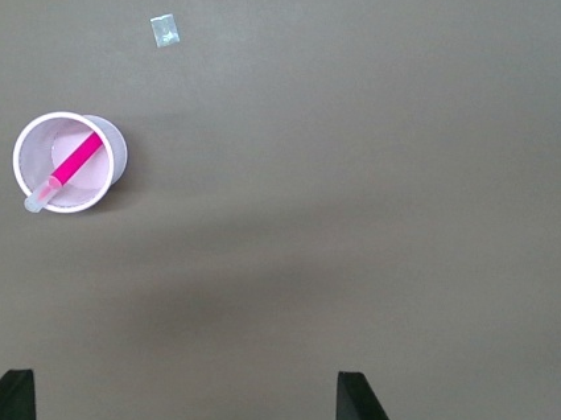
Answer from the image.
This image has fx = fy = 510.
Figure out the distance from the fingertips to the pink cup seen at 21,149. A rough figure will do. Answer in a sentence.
Distance from the claw tips to the pink cup seen at 21,149 is estimated at 35 cm.
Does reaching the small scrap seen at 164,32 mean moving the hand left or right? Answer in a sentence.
To bring the tool in line with the small scrap seen at 164,32, nudge it left.
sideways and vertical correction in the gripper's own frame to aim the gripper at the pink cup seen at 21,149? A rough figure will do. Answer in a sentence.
In the gripper frame, pointing the fingers straight at the pink cup seen at 21,149 calls for a shift of 17 cm to the left and 7 cm up.
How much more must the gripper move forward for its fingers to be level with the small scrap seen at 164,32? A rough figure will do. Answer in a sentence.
Looking down the gripper's axis, the fingertips are behind the small scrap seen at 164,32 by 37 cm.
